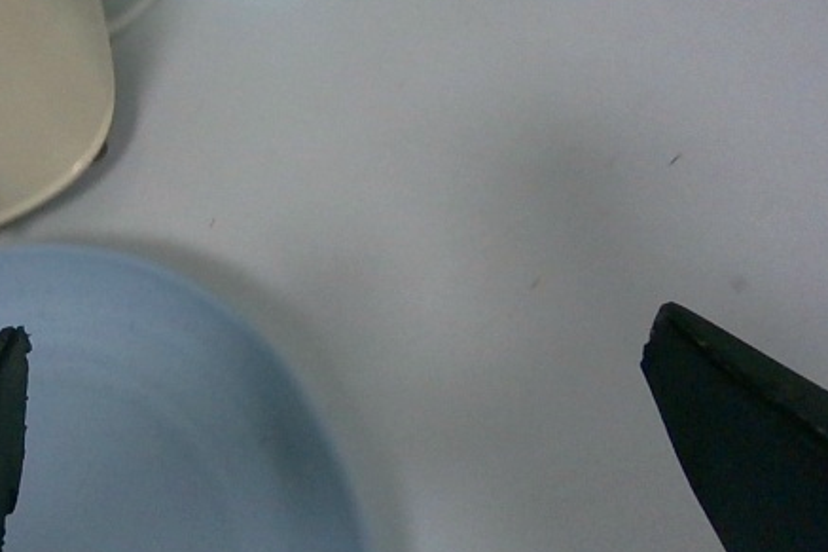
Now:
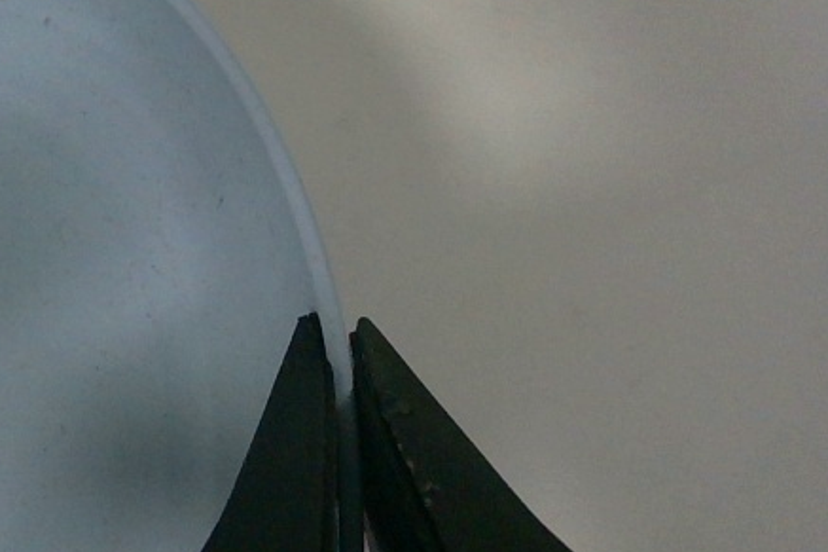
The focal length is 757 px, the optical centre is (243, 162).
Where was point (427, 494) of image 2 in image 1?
on the gripper
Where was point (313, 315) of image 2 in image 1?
on the gripper
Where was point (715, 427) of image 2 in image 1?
out of view
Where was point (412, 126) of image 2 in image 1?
[391, 419]
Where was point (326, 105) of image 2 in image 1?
[319, 396]
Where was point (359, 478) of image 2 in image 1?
out of view
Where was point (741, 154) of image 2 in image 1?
[656, 457]
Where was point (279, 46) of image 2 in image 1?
[278, 340]
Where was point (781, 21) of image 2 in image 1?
hidden
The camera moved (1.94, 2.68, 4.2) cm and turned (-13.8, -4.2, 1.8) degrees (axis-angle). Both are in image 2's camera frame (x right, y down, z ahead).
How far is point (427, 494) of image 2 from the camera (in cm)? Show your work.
Same point in image 1: it moves with the camera, so can't triangulate
Depth by eye ≈ 6.9 cm
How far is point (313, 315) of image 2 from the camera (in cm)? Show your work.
Same point in image 1: it moves with the camera, so can't triangulate
Depth by eye ≈ 9.5 cm
